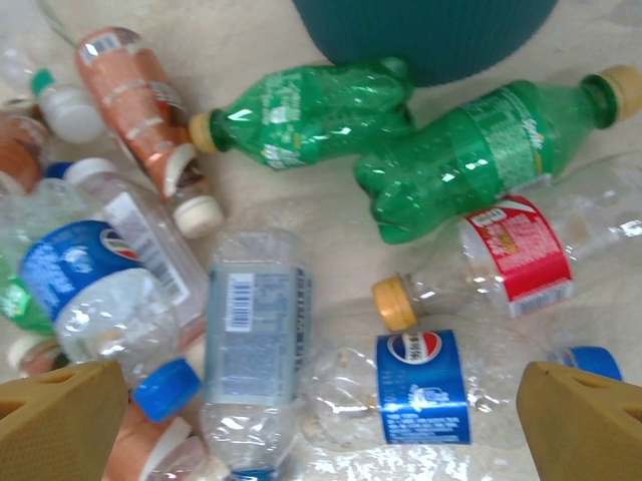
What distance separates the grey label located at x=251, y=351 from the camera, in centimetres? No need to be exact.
The camera is 22 cm from the grey label located at x=251, y=351.

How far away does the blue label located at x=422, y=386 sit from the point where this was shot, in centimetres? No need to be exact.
19 cm.

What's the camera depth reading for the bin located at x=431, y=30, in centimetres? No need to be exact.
The bin located at x=431, y=30 sits about 22 cm away.

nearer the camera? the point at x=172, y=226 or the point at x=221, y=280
The point at x=221, y=280, it seems.

